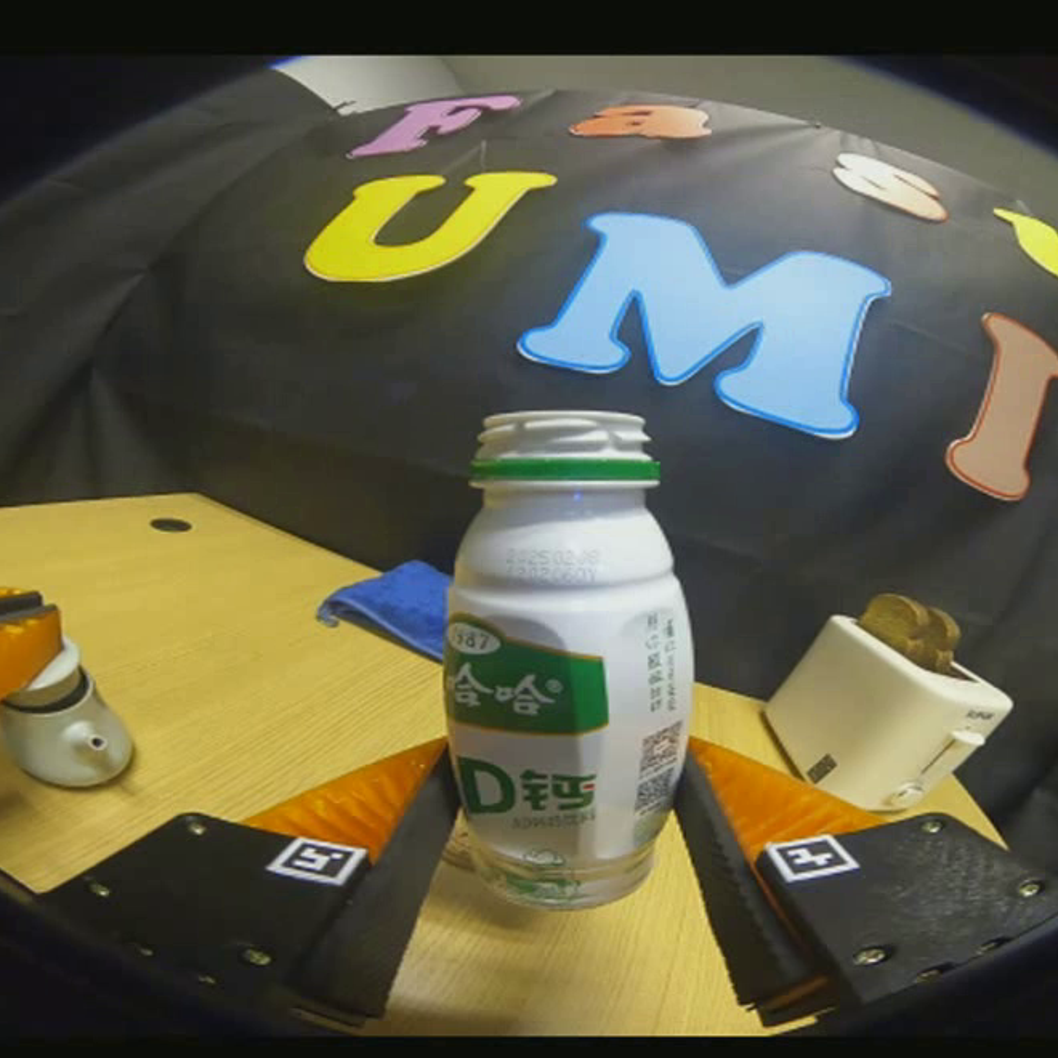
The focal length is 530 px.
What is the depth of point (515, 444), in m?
0.104
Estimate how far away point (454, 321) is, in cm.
55.8
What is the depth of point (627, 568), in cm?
10.4
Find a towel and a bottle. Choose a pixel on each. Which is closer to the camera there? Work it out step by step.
Towel: at (355, 605), depth ≈ 44.5 cm
Bottle: at (568, 637), depth ≈ 10.0 cm
Depths: 10.0 < 44.5
Answer: bottle
